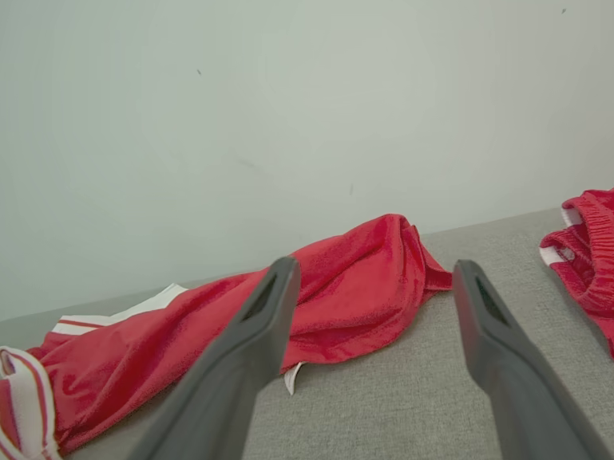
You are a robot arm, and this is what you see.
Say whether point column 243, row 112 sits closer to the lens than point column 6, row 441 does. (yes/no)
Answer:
No
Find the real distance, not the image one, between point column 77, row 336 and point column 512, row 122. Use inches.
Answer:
Around 24.3 inches
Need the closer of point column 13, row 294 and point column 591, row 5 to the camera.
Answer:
Point column 591, row 5
